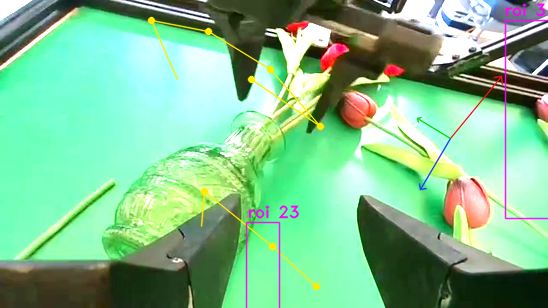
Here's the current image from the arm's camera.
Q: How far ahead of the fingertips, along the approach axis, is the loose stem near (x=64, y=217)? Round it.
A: 6cm
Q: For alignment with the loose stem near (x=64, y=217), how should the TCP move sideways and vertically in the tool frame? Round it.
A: left 15cm and down 4cm
